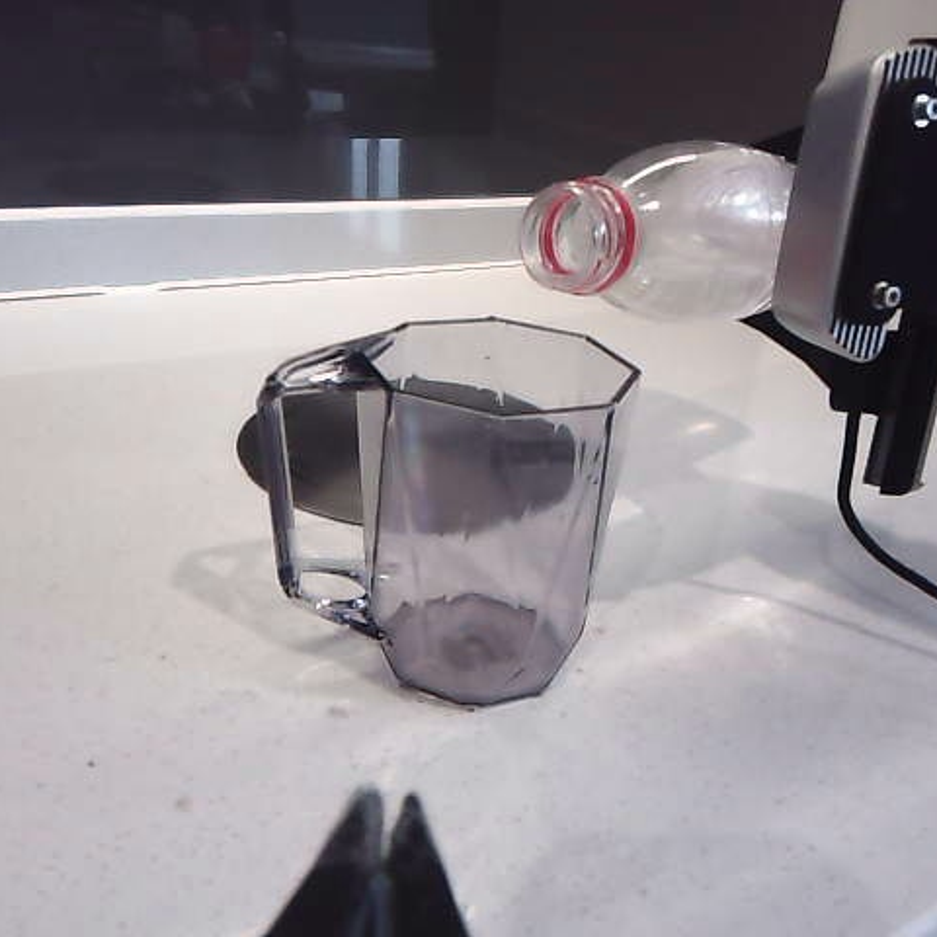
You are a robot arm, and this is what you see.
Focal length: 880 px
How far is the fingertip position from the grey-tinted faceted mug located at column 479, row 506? 15.0 centimetres
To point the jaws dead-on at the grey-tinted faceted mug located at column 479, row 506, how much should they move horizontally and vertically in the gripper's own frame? right 0.9 centimetres, then down 4.7 centimetres
